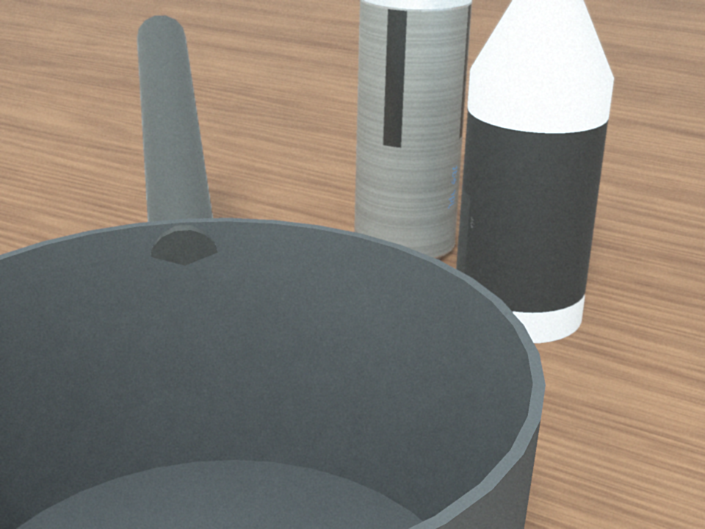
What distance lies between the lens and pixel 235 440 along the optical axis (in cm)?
36.4

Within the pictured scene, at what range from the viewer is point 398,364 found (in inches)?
12.93

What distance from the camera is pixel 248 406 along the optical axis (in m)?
0.358

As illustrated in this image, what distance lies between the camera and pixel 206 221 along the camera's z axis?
0.330 meters

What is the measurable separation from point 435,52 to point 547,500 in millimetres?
217

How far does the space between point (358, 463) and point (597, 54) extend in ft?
0.630

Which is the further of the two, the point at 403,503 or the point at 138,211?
the point at 138,211

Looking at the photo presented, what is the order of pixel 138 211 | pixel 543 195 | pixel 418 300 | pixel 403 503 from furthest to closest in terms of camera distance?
pixel 138 211
pixel 543 195
pixel 403 503
pixel 418 300

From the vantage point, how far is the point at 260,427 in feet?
1.186

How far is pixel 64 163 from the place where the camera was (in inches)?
25.56

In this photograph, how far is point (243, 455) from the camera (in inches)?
14.43

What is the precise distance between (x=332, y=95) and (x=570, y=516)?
507mm

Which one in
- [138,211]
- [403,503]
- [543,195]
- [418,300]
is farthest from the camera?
[138,211]

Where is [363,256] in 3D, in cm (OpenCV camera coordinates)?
(0.4, -0.2, 32.3)

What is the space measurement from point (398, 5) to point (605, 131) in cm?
11.1

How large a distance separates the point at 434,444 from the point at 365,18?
0.234 metres

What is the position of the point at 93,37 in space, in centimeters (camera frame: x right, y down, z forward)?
(-23.9, -21.0, 95.4)

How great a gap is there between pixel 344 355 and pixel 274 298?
0.030 metres

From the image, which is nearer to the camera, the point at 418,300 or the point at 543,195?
the point at 418,300

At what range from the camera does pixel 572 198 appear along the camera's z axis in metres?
0.430

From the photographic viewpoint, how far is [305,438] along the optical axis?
0.360m

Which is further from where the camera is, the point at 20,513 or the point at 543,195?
the point at 543,195

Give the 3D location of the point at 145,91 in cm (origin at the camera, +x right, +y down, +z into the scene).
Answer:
(-8.3, -6.9, 41.3)
